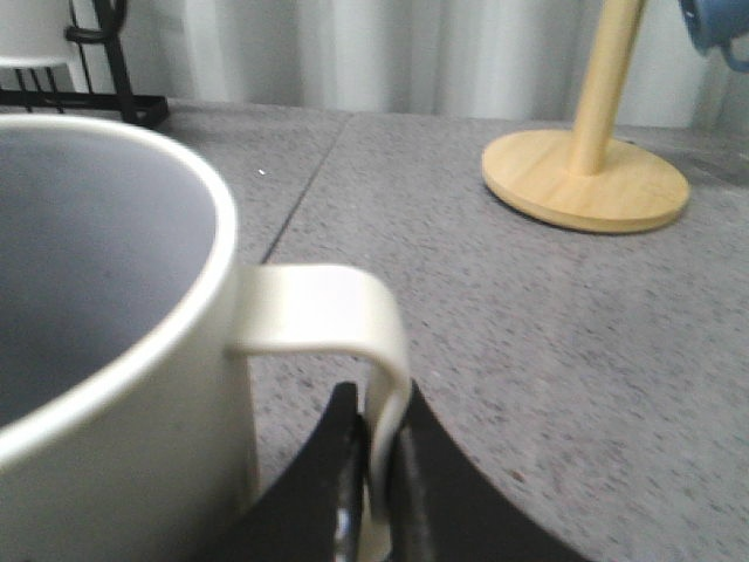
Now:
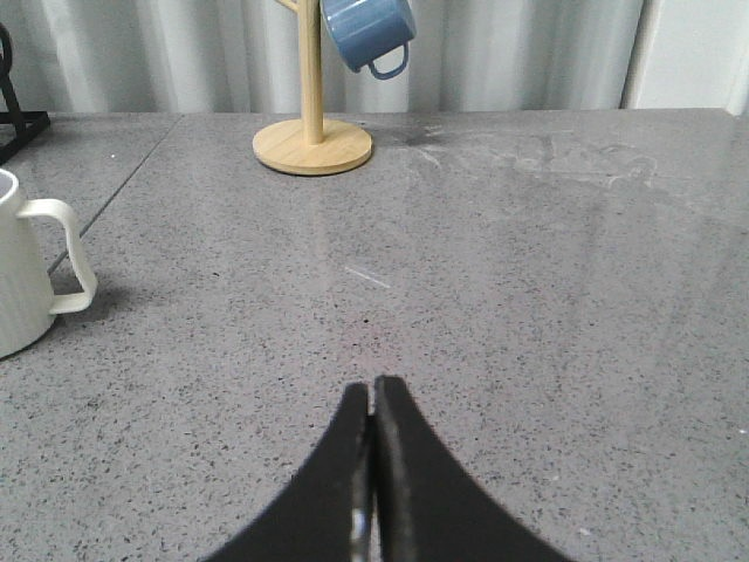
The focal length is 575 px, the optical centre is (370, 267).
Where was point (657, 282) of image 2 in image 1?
out of view
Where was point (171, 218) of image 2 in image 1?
hidden
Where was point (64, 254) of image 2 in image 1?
hidden
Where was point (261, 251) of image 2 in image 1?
[588, 411]
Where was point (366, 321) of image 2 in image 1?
out of view
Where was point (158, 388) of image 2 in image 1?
out of view
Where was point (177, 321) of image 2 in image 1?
out of view
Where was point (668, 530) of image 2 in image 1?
out of view
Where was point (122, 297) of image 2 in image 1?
hidden
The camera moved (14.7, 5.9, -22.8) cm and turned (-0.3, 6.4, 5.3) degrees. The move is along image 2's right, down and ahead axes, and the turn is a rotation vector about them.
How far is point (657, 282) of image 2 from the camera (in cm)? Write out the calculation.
In image 1: out of view, so can't triangulate
Estimated depth ≈ 41.6 cm
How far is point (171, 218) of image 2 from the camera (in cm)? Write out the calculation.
In image 1: hidden, so can't triangulate
Estimated depth ≈ 49.8 cm
